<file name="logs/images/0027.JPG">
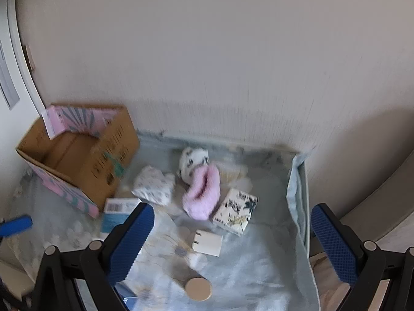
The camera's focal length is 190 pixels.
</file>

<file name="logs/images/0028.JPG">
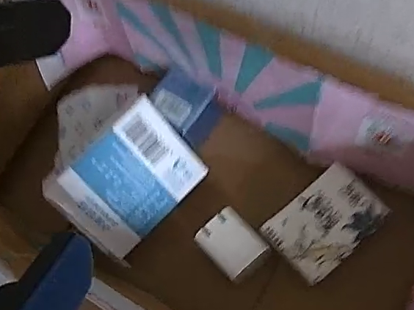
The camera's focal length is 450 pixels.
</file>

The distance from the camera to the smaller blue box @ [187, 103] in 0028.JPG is 30.0 cm.
